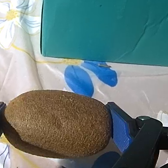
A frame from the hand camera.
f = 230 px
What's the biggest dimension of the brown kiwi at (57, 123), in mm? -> About 60 mm.
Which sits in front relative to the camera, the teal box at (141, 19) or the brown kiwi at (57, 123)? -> The brown kiwi.
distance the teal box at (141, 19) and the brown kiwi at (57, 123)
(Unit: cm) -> About 15.2 cm.
